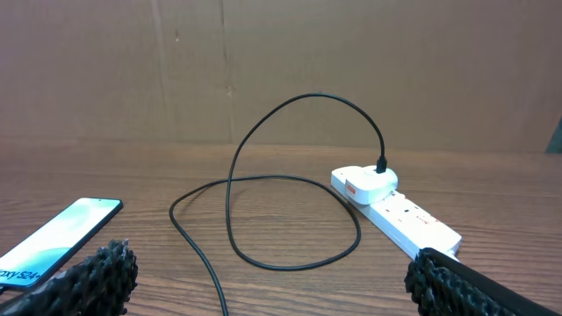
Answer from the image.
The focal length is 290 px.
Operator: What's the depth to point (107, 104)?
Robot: about 0.649 m
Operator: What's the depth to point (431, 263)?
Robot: about 0.087 m
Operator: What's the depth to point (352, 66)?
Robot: about 0.561 m
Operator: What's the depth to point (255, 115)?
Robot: about 0.623 m
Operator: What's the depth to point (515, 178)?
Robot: about 0.496 m
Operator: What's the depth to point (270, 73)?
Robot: about 0.584 m
